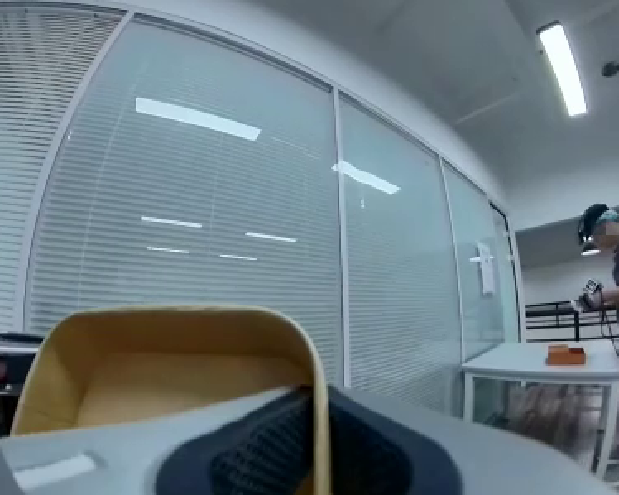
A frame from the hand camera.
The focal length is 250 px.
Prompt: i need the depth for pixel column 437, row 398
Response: 129.3 cm

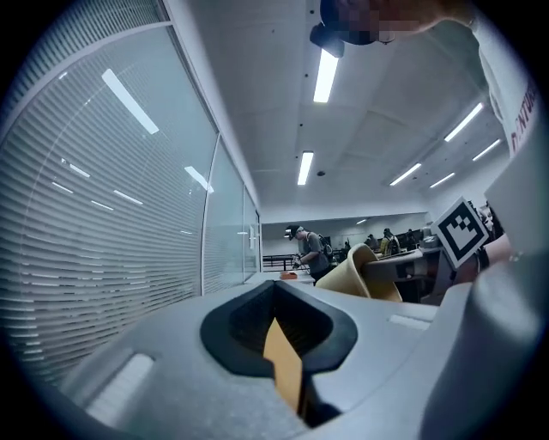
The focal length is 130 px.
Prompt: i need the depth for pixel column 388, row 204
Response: 453.4 cm

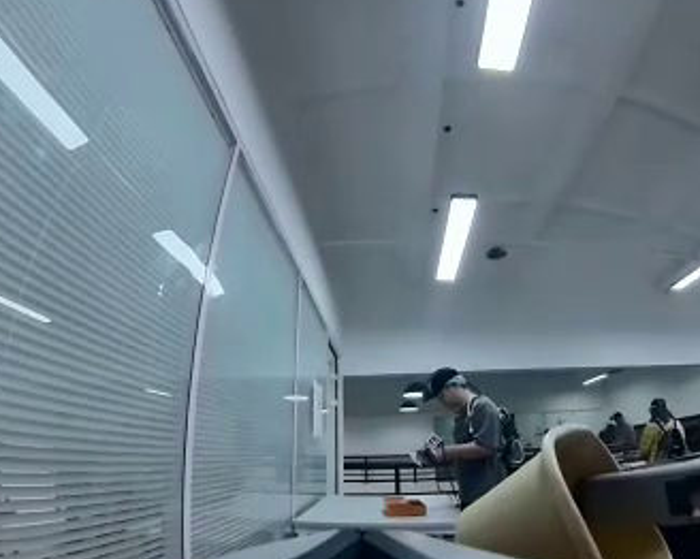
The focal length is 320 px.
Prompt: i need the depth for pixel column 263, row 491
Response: 124.1 cm

